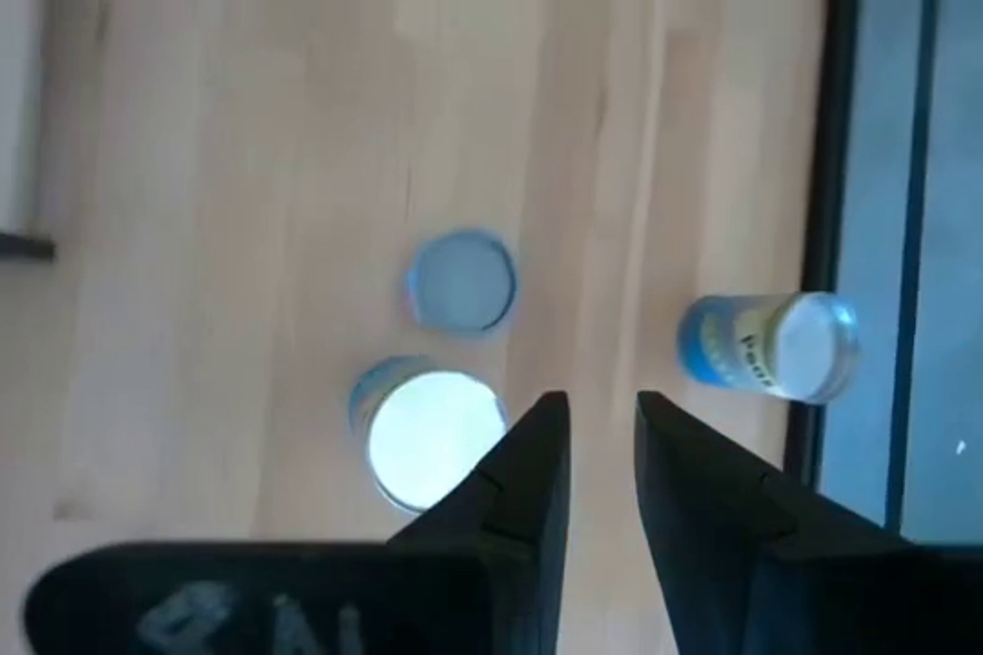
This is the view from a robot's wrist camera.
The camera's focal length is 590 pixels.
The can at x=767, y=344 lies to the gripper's right.
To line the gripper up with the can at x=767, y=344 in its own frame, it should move 12.8 cm right and 8.0 cm down.
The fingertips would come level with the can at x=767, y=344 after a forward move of 23.1 cm.
